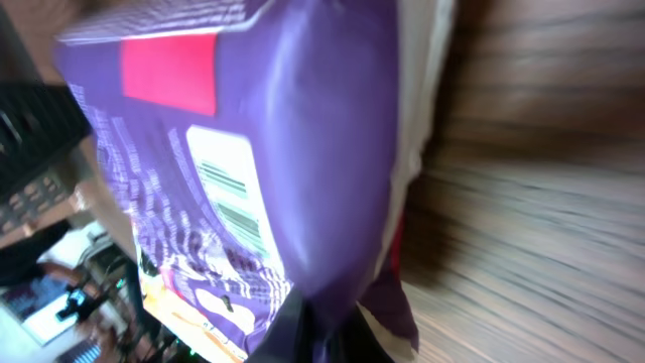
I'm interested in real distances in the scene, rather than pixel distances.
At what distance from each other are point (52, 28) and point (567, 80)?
1.235ft

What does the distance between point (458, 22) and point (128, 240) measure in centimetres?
65.2

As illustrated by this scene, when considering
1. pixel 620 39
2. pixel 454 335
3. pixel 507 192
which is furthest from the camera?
pixel 454 335

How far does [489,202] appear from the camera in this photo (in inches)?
3.68

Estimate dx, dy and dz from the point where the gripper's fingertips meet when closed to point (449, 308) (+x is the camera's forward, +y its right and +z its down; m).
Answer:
(0.030, 0.050, 0.014)

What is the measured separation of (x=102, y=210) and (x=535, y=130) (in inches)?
28.70

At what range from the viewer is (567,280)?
0.292 feet

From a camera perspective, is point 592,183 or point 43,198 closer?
point 592,183

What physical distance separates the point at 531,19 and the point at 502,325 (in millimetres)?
97

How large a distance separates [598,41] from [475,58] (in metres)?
0.023

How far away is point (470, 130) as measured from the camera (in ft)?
0.286

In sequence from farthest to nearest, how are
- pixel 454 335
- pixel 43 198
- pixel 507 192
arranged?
1. pixel 43 198
2. pixel 454 335
3. pixel 507 192

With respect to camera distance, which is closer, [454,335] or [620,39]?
[620,39]

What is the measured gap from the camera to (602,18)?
0.061 meters

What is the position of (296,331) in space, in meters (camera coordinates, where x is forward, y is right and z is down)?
(0.066, -0.005, 0.031)

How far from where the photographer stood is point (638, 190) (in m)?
0.070

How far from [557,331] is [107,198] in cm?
59.4

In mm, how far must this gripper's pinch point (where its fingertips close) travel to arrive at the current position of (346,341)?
30

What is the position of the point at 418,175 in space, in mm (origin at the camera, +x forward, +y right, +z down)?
(106, 32, -1)

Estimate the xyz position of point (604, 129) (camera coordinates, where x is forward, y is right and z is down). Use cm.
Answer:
(6.8, 6.0, -1.1)

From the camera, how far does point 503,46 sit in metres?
0.073

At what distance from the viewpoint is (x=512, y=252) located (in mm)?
96

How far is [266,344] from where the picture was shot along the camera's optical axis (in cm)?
6.1

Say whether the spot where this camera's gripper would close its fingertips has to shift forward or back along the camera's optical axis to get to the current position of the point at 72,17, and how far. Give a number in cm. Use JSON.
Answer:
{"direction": "forward", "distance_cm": 14.5}

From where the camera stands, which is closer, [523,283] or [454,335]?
[523,283]

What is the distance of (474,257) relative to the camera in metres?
0.106

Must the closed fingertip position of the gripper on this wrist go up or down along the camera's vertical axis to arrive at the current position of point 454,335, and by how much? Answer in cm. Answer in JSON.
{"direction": "down", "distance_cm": 2.8}
